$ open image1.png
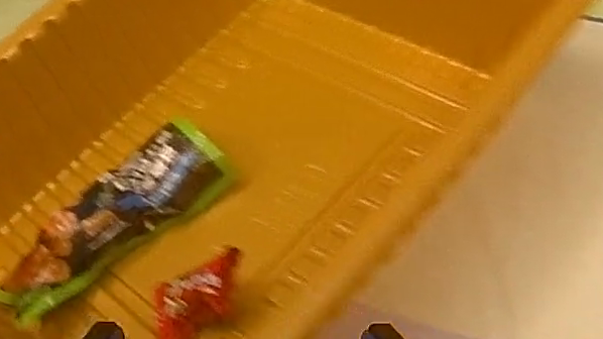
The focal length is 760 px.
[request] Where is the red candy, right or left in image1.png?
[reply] left
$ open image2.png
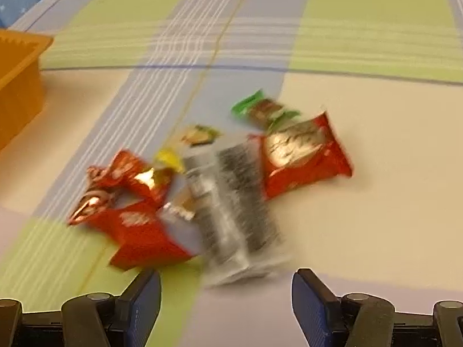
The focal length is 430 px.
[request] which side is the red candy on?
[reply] right
